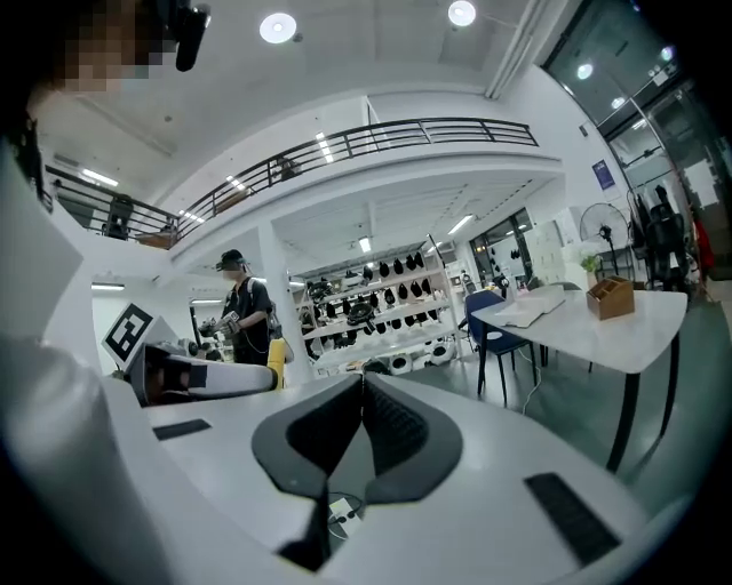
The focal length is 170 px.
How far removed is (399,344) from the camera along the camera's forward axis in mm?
2127

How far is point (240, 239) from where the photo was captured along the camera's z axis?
7.670ft

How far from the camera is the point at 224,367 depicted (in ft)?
0.390

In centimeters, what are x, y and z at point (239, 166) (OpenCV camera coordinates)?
(-398.4, -383.2, 403.8)

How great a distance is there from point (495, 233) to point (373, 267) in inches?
175.32

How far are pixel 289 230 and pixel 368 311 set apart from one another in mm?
2209

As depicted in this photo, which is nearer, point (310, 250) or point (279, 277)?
point (279, 277)

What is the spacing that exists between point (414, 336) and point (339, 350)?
1.200 meters

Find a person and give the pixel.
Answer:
(243, 311)

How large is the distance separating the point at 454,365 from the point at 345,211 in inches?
115.91

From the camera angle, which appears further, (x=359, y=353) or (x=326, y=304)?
(x=326, y=304)

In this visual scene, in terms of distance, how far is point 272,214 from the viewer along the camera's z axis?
2141 millimetres

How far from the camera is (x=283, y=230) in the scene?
2954 millimetres

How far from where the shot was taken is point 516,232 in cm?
368.7

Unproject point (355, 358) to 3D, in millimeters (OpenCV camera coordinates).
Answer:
(-130, 899, 2067)

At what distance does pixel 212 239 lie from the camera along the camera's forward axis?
2.253 m

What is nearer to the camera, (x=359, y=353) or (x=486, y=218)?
(x=359, y=353)

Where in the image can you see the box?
(611,298)

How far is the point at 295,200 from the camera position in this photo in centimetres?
211.6
